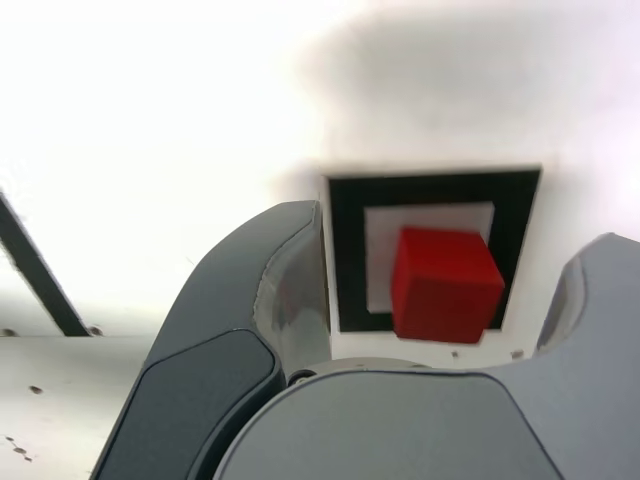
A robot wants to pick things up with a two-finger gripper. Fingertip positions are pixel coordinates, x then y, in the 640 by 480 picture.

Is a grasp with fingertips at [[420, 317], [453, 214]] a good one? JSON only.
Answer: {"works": true}

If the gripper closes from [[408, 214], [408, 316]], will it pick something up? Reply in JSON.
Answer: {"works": true}

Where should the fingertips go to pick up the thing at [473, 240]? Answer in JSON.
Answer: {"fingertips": [[362, 270], [508, 273]]}

